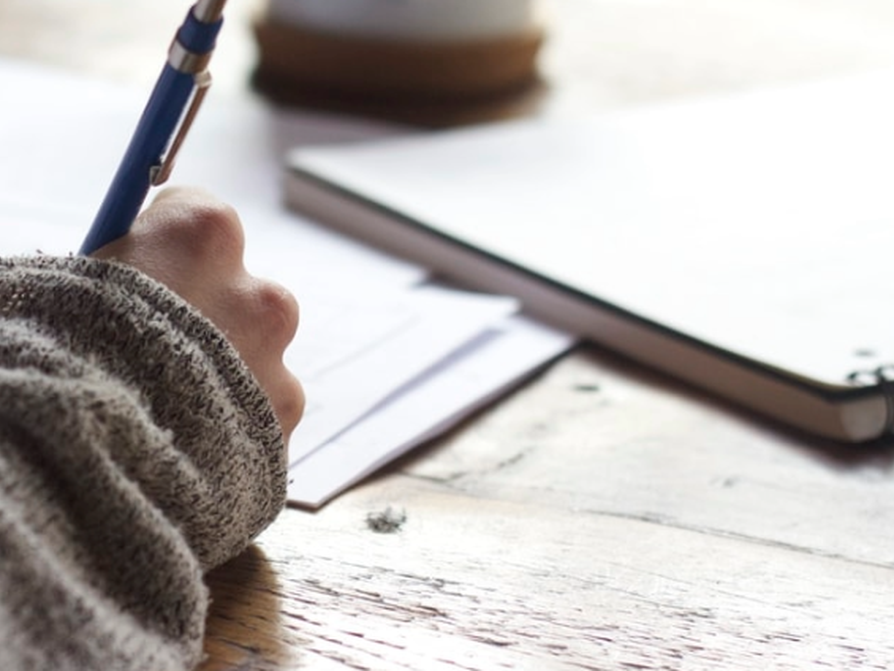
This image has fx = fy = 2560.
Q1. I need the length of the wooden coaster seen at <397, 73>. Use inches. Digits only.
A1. 3.4

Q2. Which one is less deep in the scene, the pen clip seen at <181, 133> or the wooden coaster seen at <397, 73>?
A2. pen clip

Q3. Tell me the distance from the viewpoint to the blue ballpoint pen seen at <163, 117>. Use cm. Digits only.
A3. 53.1

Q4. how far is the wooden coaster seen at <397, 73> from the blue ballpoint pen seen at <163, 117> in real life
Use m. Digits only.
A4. 0.257

